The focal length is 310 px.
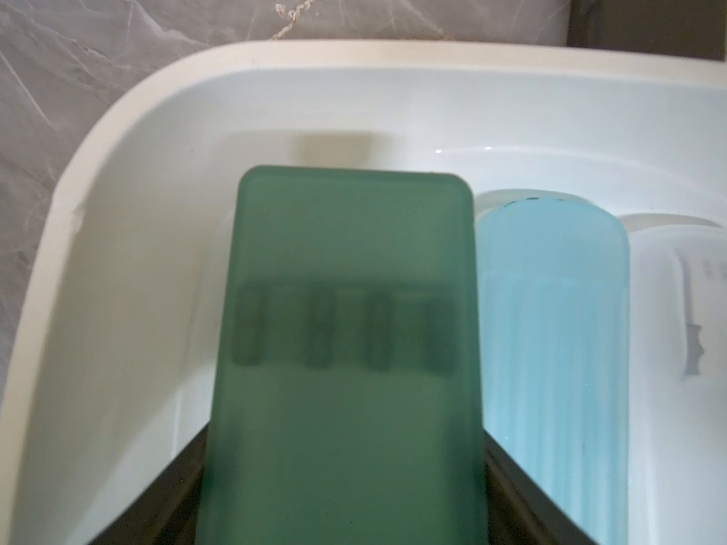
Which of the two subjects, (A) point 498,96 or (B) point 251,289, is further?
(A) point 498,96

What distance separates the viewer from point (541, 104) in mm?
108

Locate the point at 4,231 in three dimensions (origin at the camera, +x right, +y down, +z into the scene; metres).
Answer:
(-0.189, -0.020, 0.144)

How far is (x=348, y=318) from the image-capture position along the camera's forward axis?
0.080m

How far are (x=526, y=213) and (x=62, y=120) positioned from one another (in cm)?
24.8

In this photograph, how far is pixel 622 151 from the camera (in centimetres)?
13.4

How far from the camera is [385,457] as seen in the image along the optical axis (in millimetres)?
76

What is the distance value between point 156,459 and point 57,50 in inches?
8.24

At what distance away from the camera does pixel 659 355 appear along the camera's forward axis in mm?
169

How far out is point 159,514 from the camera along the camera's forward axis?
0.203 ft

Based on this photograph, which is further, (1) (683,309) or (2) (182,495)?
(1) (683,309)

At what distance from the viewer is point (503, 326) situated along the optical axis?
0.155 m

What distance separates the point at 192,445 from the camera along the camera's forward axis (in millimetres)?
79

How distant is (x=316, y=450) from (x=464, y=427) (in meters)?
0.036

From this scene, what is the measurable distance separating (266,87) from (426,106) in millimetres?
53

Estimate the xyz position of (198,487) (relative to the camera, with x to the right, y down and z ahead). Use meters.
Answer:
(-0.041, 0.050, 0.073)

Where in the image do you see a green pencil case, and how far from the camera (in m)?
[347, 307], 0.081 m

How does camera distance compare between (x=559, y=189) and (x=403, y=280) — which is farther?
(x=559, y=189)
